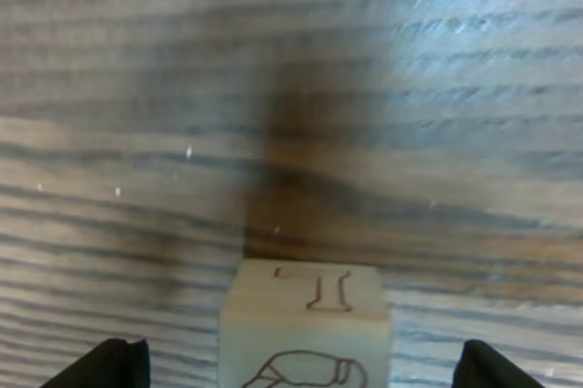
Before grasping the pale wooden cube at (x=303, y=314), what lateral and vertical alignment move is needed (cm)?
right 0.5 cm, up 1.3 cm

